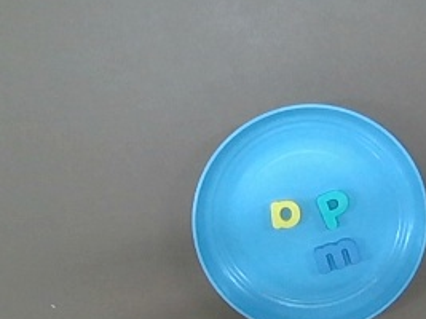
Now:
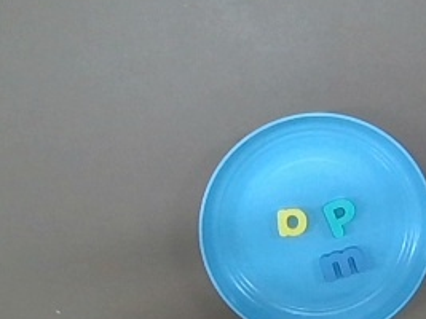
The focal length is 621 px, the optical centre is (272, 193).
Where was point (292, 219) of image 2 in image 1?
[286, 211]
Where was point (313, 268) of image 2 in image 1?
[307, 260]
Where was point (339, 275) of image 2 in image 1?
[333, 266]
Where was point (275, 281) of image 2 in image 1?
[269, 274]
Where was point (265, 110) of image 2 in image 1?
[258, 103]
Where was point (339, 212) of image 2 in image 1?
[332, 204]
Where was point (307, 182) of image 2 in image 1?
[300, 174]
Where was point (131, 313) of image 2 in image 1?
[126, 307]
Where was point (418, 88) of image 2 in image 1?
[411, 79]
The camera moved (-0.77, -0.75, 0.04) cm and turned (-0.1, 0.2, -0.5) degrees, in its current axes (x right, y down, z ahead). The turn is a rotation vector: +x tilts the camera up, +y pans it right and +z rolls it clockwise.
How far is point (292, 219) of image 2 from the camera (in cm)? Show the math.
In image 1: (286, 211)
Lens distortion: small
With the camera's turn undone = (286, 211) rotated by (0.1, -0.2, 0.5) degrees = (284, 210)
Shift in y = 210 - 219 = -9 px, too small to triangulate
Estimated depth ≈ 52.9 cm
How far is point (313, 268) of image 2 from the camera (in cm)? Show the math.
In image 1: (307, 260)
Lens distortion: small
With the camera's turn undone = (307, 260) rotated by (0.1, -0.2, 0.5) degrees = (304, 259)
Shift in x = 304 - 313 = -9 px, too small to triangulate
Estimated depth ≈ 53.9 cm
